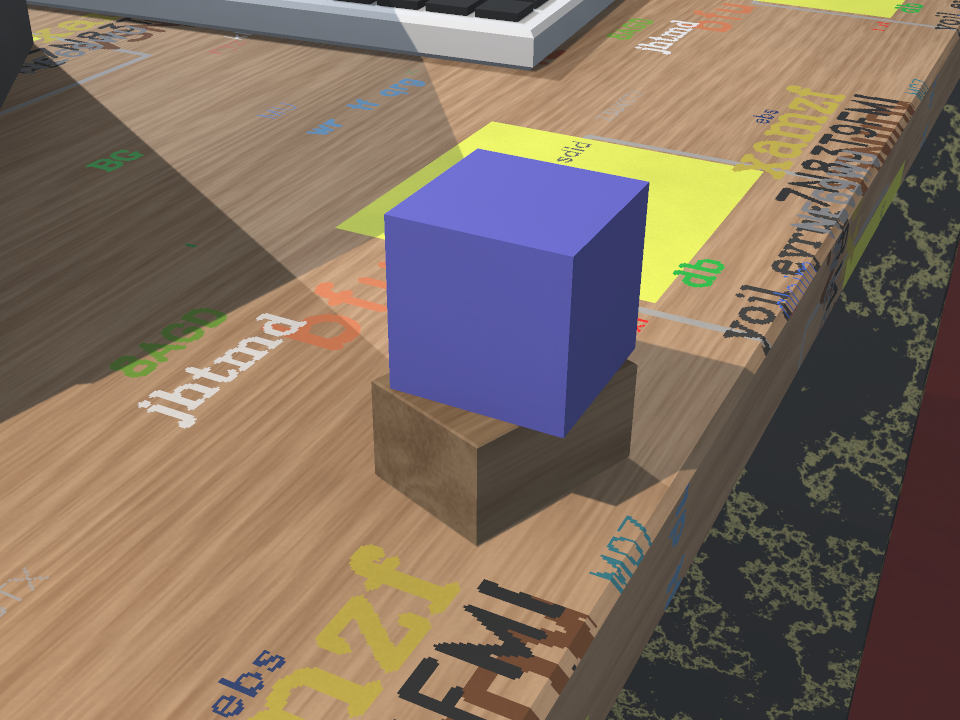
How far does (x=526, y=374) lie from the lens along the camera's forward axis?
7.46 inches

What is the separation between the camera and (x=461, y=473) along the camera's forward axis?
196 mm

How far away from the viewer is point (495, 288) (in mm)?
185

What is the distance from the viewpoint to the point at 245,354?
9.96 inches

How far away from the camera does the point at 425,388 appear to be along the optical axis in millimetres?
201

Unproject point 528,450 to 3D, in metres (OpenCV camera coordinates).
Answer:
(0.008, 0.015, 0.200)

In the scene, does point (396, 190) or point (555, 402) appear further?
point (396, 190)

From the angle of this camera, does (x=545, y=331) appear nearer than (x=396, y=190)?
Yes

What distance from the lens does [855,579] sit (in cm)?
71.3

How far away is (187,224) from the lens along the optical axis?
0.308 metres

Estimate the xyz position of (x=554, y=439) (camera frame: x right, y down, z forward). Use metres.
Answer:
(0.012, 0.013, 0.204)

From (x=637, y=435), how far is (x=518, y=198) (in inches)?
2.29

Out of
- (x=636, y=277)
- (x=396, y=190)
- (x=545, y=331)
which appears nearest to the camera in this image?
(x=545, y=331)

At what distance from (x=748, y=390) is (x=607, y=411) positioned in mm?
51

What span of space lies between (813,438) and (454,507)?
519 millimetres

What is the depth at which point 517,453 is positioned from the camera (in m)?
0.198

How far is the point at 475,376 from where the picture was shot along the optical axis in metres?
0.194

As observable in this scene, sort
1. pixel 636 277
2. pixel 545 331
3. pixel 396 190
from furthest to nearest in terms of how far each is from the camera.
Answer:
pixel 396 190
pixel 636 277
pixel 545 331

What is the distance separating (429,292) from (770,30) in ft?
1.051

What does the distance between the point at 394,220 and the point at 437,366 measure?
0.083 ft

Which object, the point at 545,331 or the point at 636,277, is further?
the point at 636,277

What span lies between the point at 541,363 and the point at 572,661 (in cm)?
4.5

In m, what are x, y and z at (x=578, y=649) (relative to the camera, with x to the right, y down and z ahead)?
(0.015, 0.043, 0.182)
